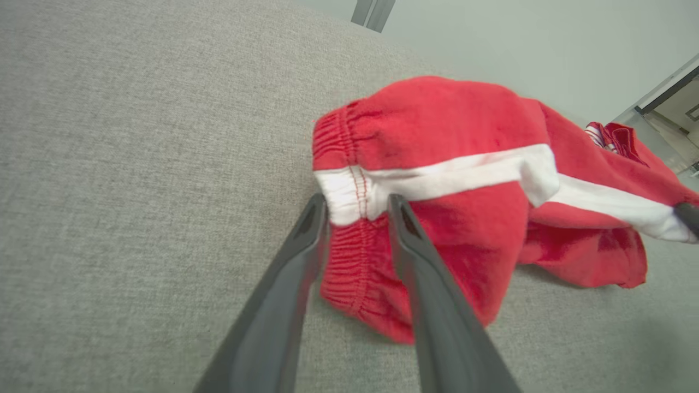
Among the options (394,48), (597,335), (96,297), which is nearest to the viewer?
(96,297)

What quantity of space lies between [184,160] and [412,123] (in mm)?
110

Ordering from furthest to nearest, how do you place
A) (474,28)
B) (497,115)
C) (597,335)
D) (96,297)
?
1. (474,28)
2. (597,335)
3. (497,115)
4. (96,297)

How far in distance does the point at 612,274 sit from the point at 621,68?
930 mm

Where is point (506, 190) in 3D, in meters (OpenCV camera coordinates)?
(0.063, 0.001, 0.106)

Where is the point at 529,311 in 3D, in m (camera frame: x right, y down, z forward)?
(0.111, 0.076, 0.160)

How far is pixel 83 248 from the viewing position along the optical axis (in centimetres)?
9.7

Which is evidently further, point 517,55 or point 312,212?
point 517,55

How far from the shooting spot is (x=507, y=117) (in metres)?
0.120

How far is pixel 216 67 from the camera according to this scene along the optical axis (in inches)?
6.88

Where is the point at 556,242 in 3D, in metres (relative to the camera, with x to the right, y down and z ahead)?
(0.136, 0.036, 0.172)

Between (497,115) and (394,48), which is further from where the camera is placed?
(394,48)

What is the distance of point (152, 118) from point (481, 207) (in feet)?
0.538

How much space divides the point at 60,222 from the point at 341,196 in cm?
11.1

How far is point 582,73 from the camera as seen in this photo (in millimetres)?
755

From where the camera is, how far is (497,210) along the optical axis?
103 millimetres

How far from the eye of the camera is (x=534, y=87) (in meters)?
0.781

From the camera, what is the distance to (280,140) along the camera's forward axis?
15.9 cm

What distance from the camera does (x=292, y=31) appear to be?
244 mm

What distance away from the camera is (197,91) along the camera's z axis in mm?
158

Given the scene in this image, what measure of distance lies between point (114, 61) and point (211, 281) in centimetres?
14.5

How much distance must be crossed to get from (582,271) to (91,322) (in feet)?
0.865
